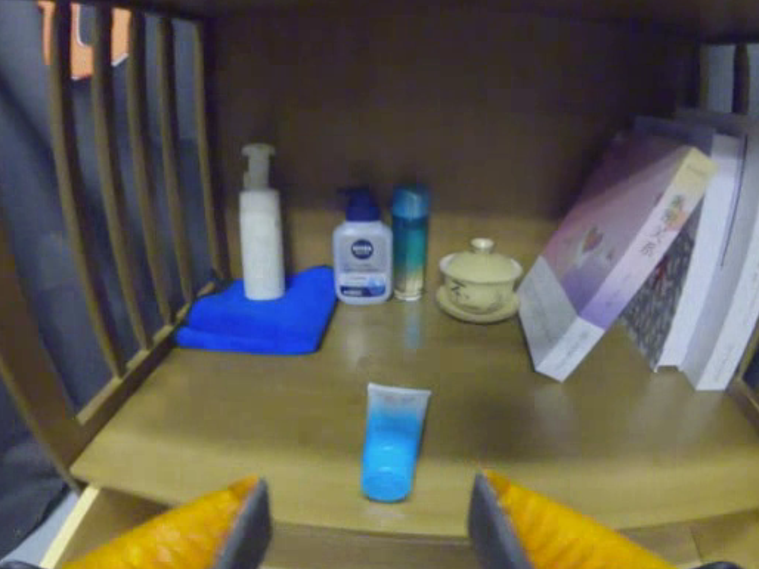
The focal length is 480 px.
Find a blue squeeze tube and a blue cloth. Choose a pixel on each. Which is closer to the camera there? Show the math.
Blue squeeze tube: at (399, 450), depth ≈ 26.9 cm
Blue cloth: at (273, 328), depth ≈ 43.0 cm
Depths: 26.9 < 43.0
Closer to the camera: blue squeeze tube
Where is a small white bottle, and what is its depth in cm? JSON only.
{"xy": [359, 243], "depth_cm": 47.8}
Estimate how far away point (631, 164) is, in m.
0.365
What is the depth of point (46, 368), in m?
0.249
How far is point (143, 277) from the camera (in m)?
0.392
